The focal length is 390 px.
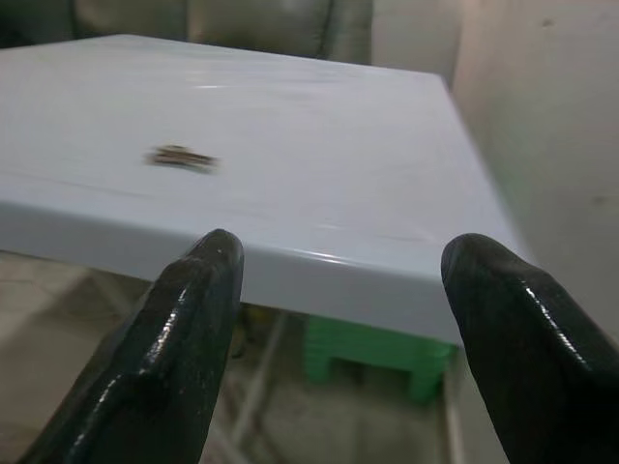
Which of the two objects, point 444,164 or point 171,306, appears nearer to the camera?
point 171,306

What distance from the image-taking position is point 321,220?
9.29 inches

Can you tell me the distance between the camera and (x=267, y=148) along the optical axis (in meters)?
0.346

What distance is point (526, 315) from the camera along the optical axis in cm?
6.6

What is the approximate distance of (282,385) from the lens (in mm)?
937

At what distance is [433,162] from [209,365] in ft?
1.047

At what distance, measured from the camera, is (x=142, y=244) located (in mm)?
215

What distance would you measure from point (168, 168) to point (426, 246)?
190mm

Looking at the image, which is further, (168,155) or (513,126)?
(513,126)

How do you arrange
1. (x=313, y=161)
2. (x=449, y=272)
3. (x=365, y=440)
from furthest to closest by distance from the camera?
(x=365, y=440)
(x=313, y=161)
(x=449, y=272)

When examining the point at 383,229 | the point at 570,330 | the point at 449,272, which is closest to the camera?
the point at 570,330

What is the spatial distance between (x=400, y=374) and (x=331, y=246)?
0.896 meters

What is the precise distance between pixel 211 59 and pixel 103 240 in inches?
24.73

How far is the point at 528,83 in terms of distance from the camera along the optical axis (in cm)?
83.1

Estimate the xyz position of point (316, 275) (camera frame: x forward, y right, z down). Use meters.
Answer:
(0.197, 0.004, 0.025)

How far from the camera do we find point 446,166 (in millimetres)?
347

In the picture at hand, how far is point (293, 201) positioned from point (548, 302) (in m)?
0.199

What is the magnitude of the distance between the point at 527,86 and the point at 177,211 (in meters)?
0.861

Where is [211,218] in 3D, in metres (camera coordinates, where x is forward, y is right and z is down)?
(0.227, -0.057, -0.004)

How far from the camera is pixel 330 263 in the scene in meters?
0.195

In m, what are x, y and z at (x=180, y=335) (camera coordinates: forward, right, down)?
(0.060, -0.020, 0.017)

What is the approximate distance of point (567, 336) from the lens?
0.198ft

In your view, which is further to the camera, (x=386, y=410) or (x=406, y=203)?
(x=386, y=410)
